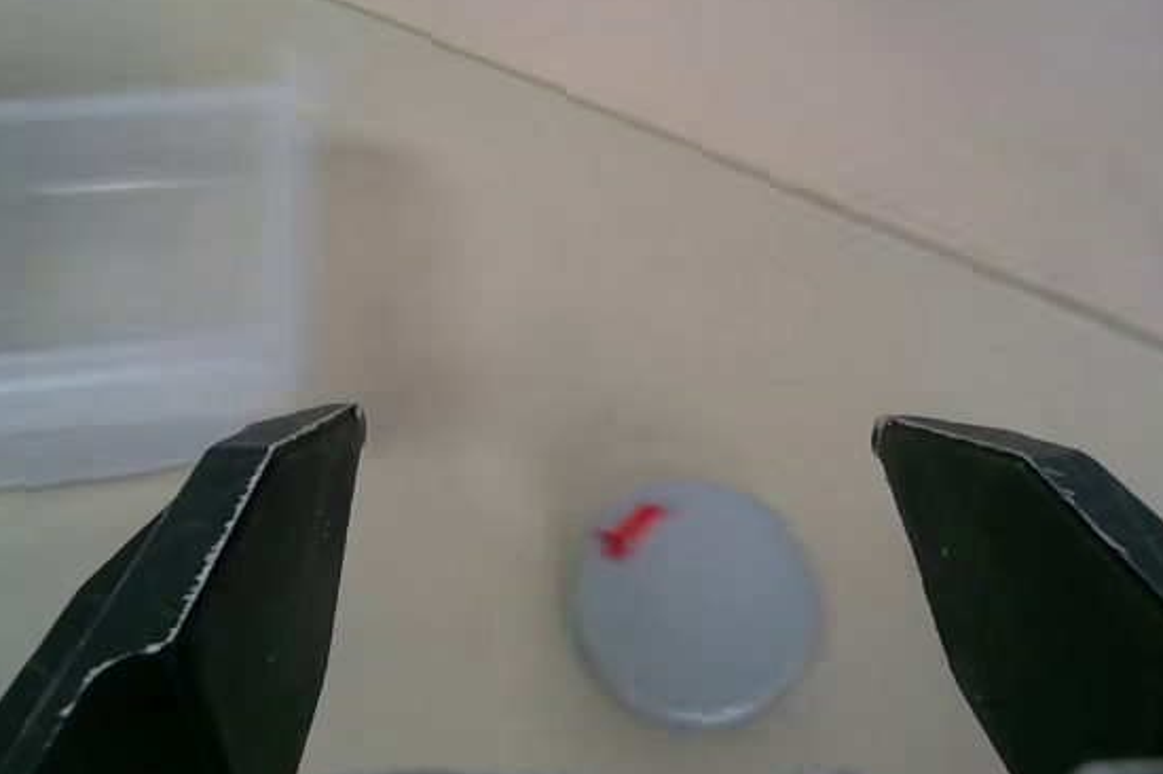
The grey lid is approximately 0.048 m in width.
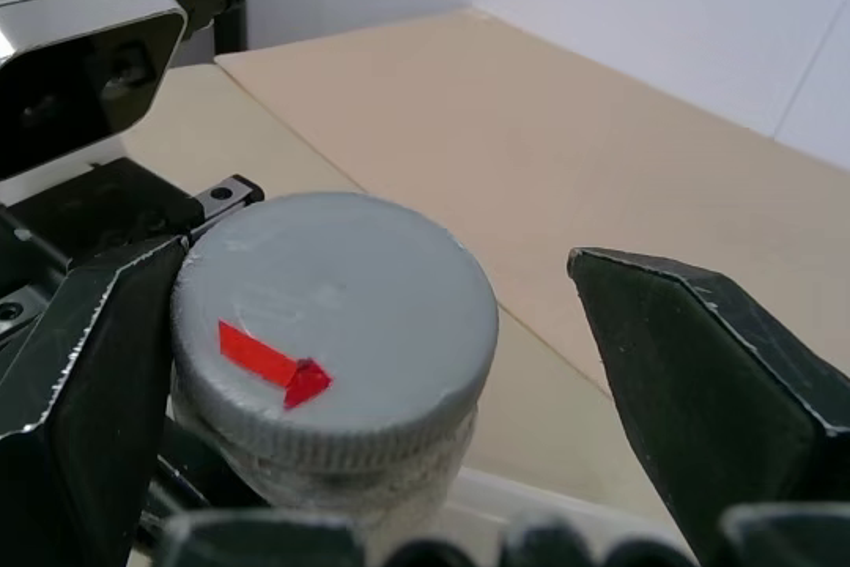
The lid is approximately 0.046 m in width.
